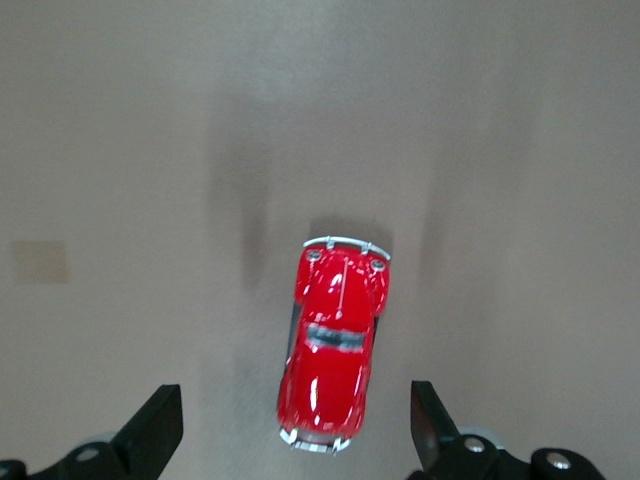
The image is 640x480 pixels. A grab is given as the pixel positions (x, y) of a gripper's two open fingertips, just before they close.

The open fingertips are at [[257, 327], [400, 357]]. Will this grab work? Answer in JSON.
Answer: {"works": true}

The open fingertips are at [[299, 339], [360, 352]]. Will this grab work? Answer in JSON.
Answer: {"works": false, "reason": "too_narrow"}

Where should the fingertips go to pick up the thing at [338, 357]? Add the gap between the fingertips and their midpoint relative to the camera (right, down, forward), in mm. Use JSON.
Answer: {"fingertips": [[269, 332], [387, 352]], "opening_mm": 60, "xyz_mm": [3, 49, 193]}

